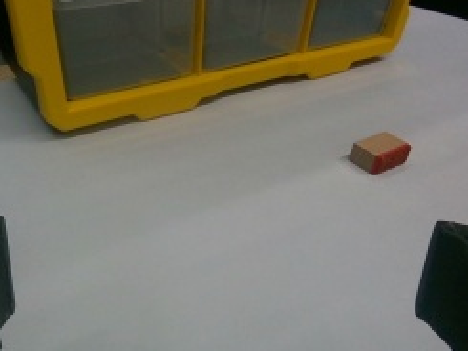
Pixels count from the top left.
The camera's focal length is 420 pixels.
Operator: How much jaw opening does the small wooden block require? [cm] Format: JSON
Robot: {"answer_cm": 3.7}
